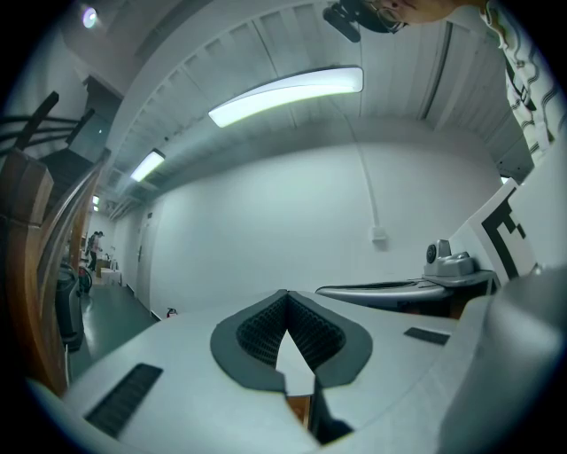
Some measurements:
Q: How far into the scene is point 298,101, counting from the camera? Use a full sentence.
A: The distance between the lens and point 298,101 is 992 millimeters.
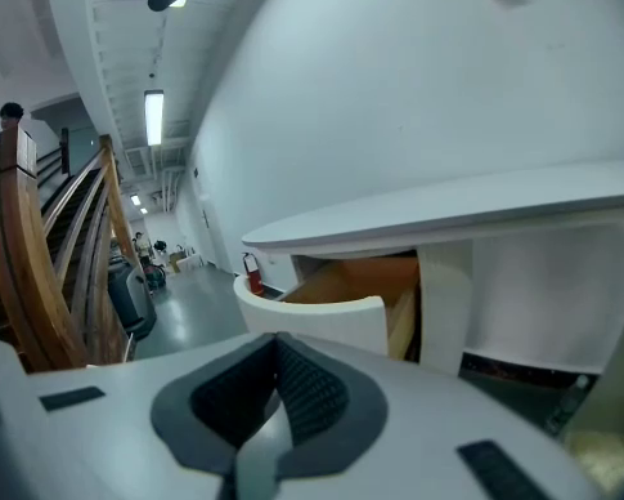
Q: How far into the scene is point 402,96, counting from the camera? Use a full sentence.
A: The distance between the lens and point 402,96 is 552 millimeters.
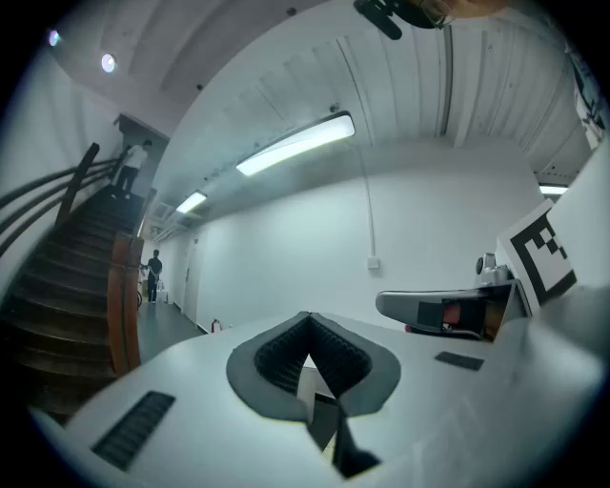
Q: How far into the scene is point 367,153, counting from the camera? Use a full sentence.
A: The distance between the lens and point 367,153 is 1340 millimeters.
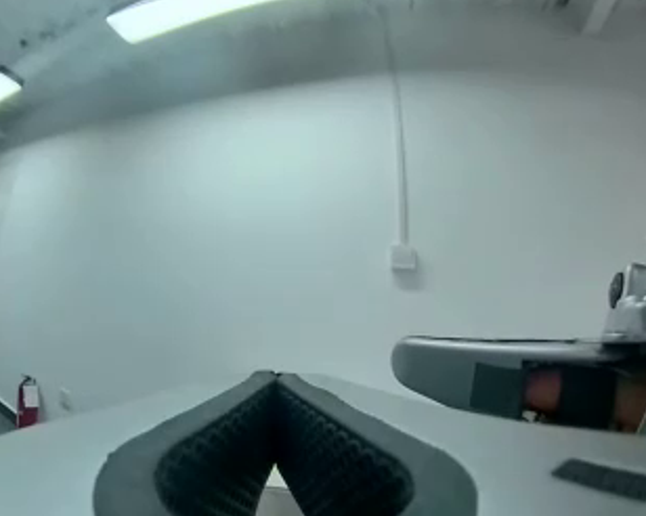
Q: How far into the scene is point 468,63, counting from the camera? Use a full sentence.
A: The distance between the lens and point 468,63 is 1249 millimeters.
